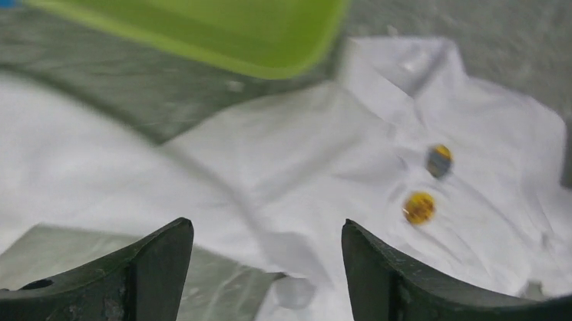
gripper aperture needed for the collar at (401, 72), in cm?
Approximately 8.6 centimetres.
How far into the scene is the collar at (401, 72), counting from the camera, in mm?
Approximately 406 millimetres.
